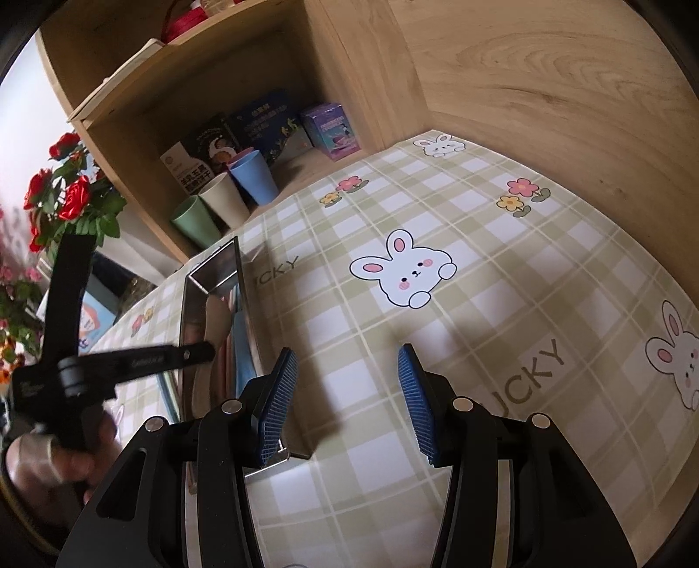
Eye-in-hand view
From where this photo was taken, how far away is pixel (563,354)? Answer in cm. 13.8 centimeters
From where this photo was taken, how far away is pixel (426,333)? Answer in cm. 19.6 centimeters
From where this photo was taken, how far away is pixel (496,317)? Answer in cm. 17.9 centimeters
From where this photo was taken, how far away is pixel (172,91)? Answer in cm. 45.8 centimeters
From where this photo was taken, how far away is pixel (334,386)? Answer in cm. 19.6 centimeters
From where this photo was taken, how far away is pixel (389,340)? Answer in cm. 20.4 centimeters
